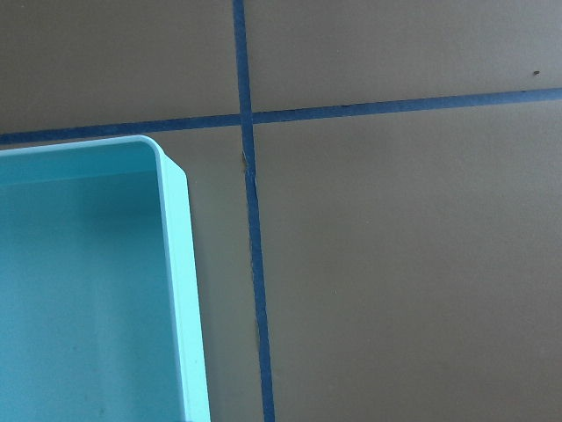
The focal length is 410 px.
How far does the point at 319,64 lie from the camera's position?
36.6 centimetres

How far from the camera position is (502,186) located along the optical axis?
1.199 feet

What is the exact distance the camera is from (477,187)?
0.36 meters

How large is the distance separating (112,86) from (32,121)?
80 mm

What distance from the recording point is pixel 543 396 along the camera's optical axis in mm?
365

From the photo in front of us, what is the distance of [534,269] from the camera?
0.36 m

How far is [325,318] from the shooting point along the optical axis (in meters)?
0.37

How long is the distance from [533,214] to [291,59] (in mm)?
260

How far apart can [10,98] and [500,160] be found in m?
0.45

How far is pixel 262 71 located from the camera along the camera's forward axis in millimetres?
367

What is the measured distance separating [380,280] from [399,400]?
0.11m

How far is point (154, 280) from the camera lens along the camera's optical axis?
36.4 centimetres

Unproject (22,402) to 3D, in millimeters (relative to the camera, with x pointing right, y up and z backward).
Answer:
(-235, -174, -365)

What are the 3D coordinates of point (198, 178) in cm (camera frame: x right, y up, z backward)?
(-7.5, 2.9, -36.7)

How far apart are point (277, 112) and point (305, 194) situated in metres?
0.08

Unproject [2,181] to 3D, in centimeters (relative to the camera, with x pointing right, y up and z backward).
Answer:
(-24.7, 2.5, -35.8)

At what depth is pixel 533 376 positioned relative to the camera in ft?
1.20
